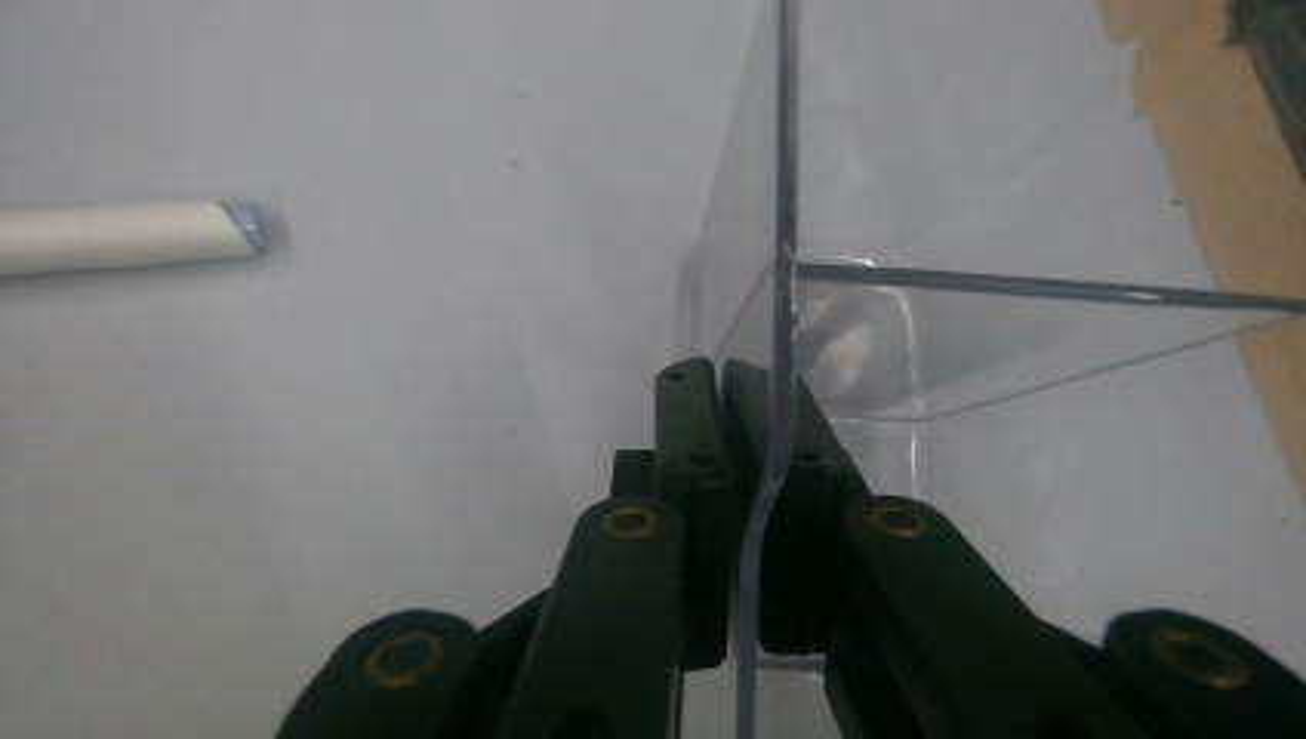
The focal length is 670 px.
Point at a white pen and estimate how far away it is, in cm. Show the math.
Location: (124, 235)
Edge pixels: (137, 205), (141, 266)
Size in pixels = √((141 − 137)² + (266 − 205)²) = 61 px
Physical size ≈ 1.2 cm
Distance from the camera = focal length × physical size ÷ size in pixels = 670 × 1.2 ÷ 61 = 13.2 cm
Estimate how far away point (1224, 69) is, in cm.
27.4
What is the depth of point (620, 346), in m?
0.17
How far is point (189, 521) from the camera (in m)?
0.14
